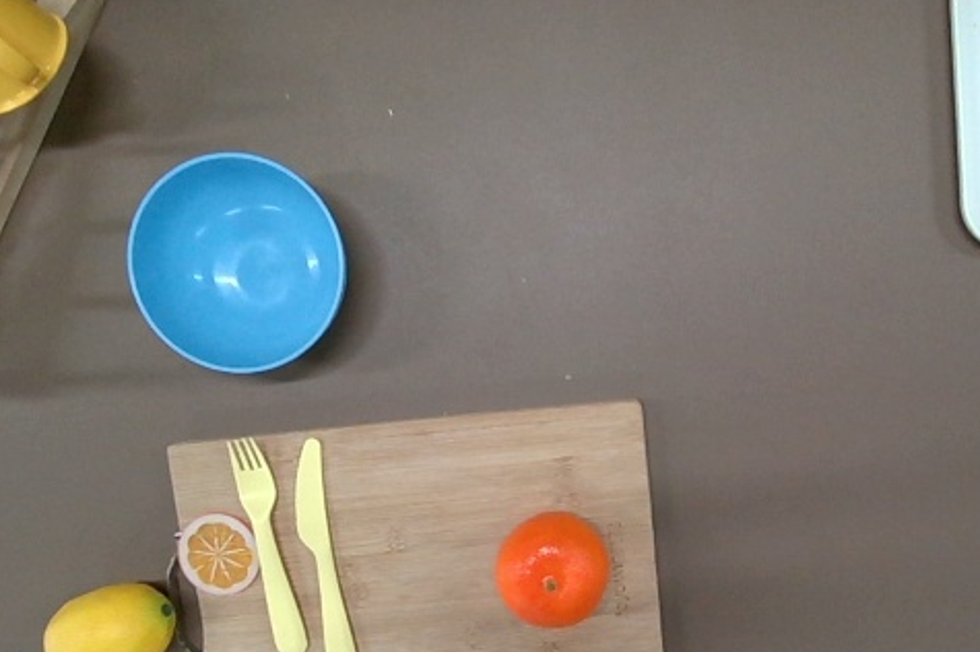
I'm wondering whether the orange at (551, 568) is less wide than 40 millimetres. Return JSON.
Answer:
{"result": false}
Let me check the distance from the orange at (551, 568) to the cutting board at (428, 496). (Unit: millimeters) Return JSON.
Answer:
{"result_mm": 114}
distance from camera to the cutting board at (428, 496) in millimeters? Return JSON.
Answer:
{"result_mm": 557}
